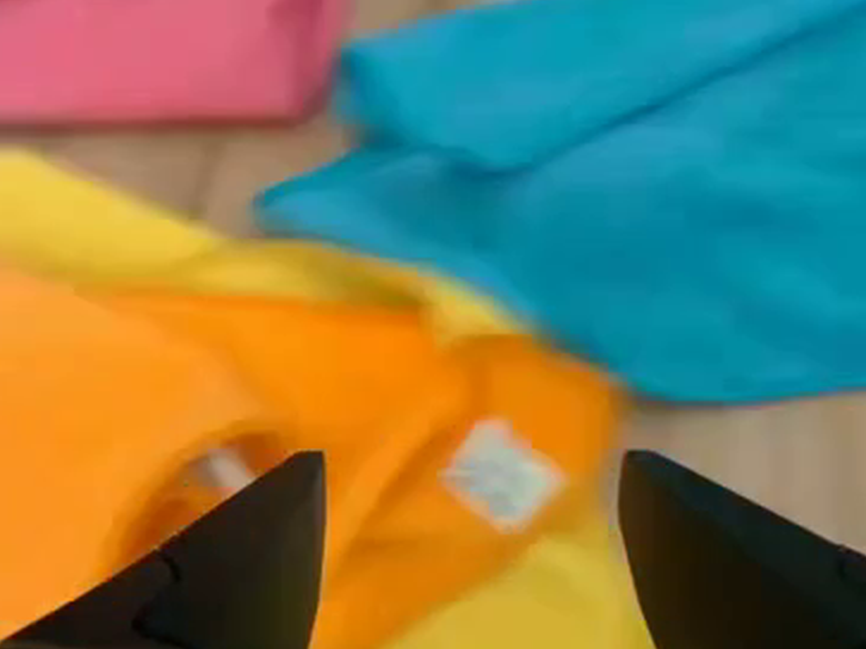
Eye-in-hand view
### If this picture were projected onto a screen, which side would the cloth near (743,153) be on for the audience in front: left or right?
right

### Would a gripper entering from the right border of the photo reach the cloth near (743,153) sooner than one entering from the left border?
yes

